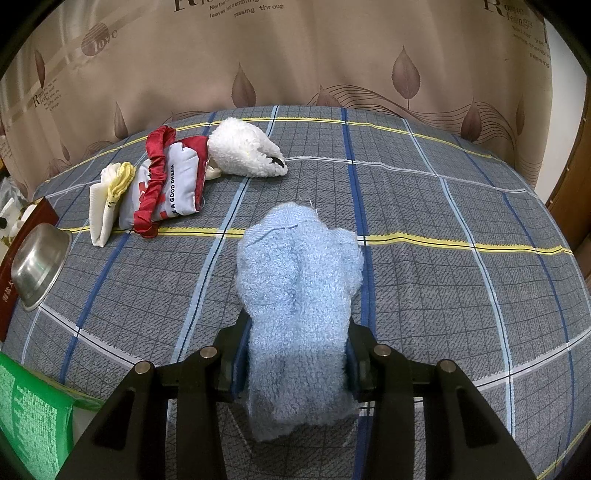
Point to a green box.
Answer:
[31,417]

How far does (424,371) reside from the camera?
65mm

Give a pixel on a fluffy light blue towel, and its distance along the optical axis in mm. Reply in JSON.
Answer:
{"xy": [299, 280], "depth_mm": 98}

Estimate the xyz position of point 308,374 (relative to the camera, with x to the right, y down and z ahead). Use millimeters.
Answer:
(6, 47, 77)

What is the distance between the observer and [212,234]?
0.17 metres

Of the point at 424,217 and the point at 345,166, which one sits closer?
the point at 424,217

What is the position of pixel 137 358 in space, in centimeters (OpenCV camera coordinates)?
(-9.6, 6.7, 10.4)

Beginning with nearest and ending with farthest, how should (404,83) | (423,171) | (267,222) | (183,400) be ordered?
1. (183,400)
2. (267,222)
3. (423,171)
4. (404,83)

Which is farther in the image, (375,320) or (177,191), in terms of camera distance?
(177,191)

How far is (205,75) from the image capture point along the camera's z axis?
0.27 meters

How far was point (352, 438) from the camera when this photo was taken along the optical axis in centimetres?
7.8

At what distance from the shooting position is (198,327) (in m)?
0.12

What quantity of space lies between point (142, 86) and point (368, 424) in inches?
20.87

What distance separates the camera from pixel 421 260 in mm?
143

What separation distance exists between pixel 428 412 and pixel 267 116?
0.36m

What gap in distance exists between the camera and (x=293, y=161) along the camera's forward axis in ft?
0.74

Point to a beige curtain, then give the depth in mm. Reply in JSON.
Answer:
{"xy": [295, 55], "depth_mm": 246}

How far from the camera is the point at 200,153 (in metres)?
0.19

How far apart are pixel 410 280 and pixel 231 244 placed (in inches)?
4.92

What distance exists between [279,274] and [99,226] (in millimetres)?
194
